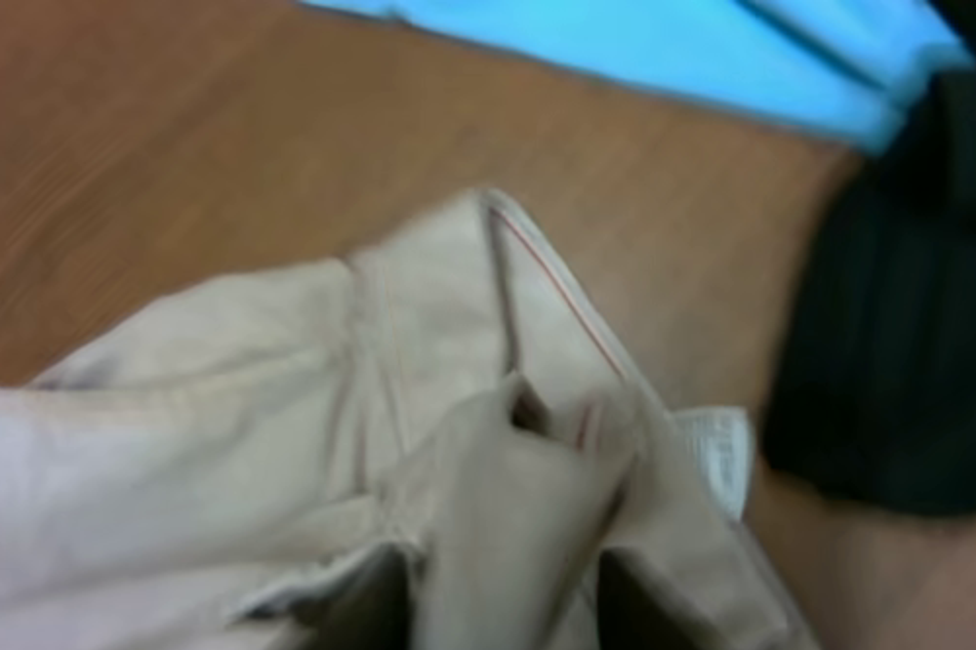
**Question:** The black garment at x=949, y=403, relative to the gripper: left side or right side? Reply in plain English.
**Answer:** Aligning the TCP with the black garment at x=949, y=403 requires a shift to the right.

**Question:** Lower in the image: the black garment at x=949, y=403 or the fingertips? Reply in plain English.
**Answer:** In the image, the fingertips appear lower than the black garment at x=949, y=403.

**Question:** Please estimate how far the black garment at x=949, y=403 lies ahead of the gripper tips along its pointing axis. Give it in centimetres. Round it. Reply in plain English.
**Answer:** Projected onto the approach axis, the distance from the fingertips to the black garment at x=949, y=403 comes to 8cm.

